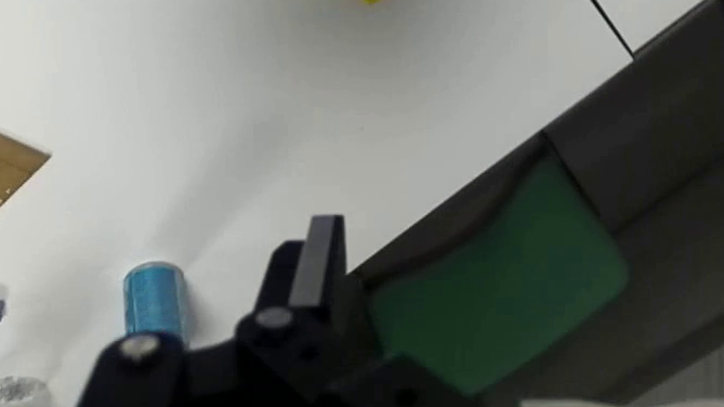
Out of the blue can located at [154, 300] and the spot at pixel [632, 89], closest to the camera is the blue can located at [154, 300].
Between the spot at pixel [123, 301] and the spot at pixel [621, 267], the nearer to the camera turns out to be the spot at pixel [123, 301].
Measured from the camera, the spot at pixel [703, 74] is 1.42 m away.
